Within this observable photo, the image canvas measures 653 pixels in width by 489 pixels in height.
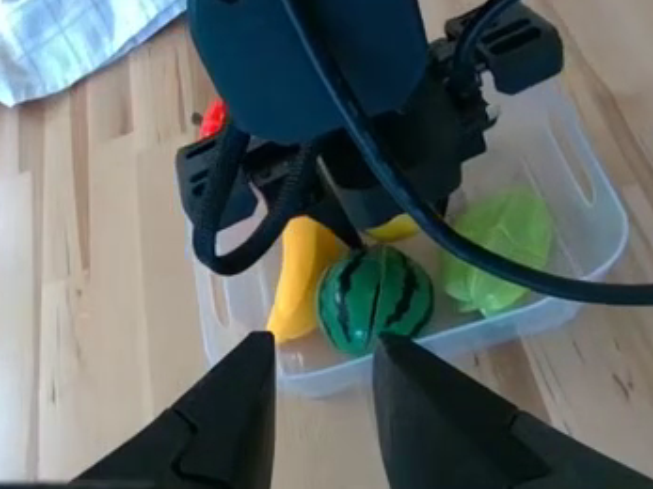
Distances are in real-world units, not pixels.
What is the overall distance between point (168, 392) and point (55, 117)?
0.288 meters

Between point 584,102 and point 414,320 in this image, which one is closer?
point 414,320

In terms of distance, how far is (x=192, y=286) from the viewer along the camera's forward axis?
0.406m

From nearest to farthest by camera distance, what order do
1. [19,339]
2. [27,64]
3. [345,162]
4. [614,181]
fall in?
[345,162], [614,181], [19,339], [27,64]

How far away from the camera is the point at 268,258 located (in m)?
0.393

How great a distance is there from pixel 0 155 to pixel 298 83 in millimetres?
446

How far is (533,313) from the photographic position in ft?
1.064

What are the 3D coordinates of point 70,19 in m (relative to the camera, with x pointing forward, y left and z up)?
(0.532, 0.230, 0.202)

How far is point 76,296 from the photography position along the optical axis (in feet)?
1.413

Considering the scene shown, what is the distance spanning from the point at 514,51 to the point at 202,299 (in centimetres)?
25.6

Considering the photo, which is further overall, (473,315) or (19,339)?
(19,339)

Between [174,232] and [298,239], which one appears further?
[174,232]

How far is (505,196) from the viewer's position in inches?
13.25

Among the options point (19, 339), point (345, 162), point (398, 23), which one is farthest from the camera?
point (19, 339)

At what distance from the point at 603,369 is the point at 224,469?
0.297m

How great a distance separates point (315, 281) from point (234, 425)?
26.3cm

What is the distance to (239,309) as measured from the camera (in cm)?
37.8

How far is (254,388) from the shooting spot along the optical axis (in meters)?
0.081

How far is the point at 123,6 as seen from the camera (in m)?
0.526

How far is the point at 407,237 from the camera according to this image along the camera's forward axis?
1.183 ft

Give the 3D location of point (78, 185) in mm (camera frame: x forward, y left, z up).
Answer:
(479, 201, 48)

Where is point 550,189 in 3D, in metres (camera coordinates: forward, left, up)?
(0.357, -0.126, 0.031)

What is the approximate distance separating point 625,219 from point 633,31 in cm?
13.7
